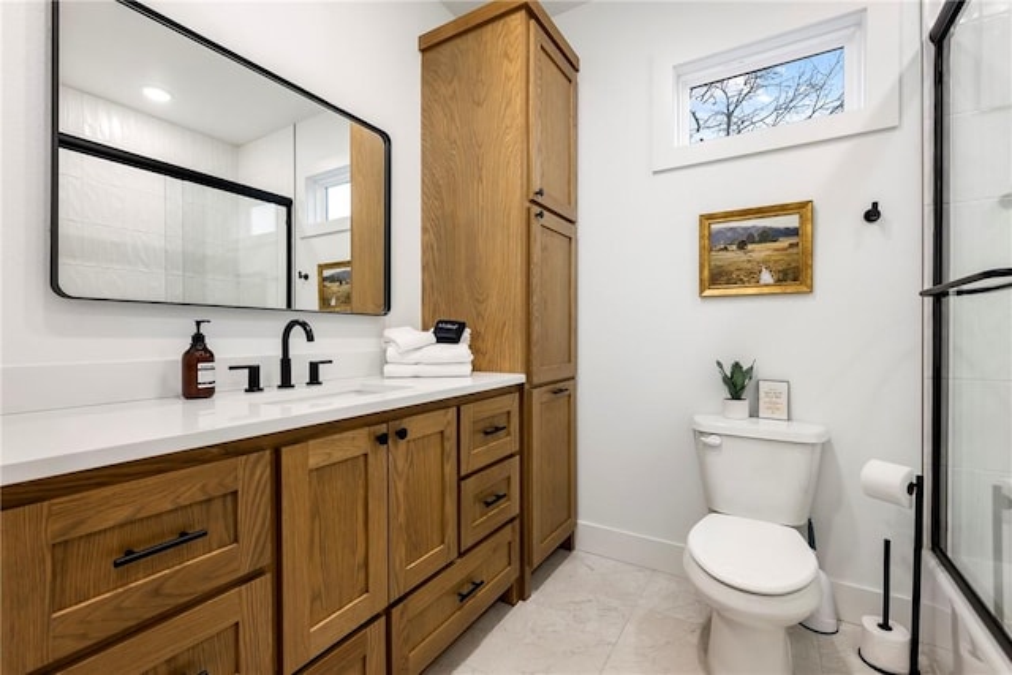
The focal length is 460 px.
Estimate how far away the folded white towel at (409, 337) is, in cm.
172.7
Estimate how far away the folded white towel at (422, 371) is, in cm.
170.5
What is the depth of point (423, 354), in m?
1.710
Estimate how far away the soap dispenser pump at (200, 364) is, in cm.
122.1
